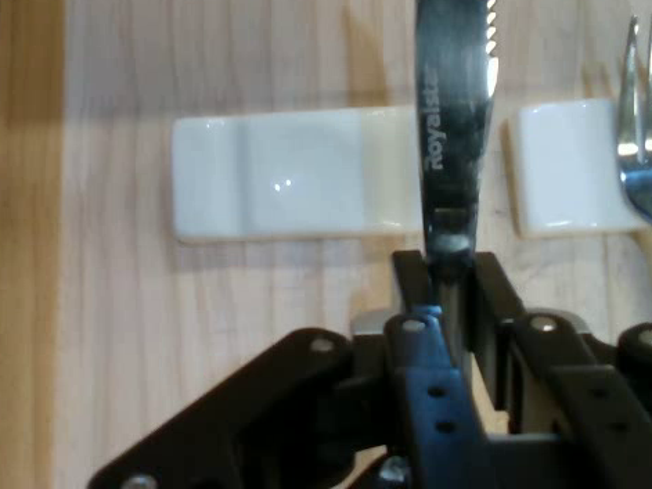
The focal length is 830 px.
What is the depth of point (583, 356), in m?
0.13
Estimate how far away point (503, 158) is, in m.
0.29
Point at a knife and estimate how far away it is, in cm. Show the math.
Pixel: (456, 49)
Edges: (417, 54), (496, 54)
Apparent size = 496 − 417 = 79 px
Real size ≈ 1.5 cm
Depth = focal length × real size / apparent size = 830 × 1.5 / 79 = 15.8 cm
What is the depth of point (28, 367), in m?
0.31
